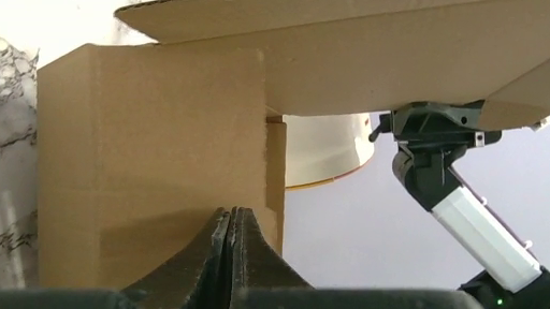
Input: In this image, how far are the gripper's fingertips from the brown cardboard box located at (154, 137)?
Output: 3.9 centimeters
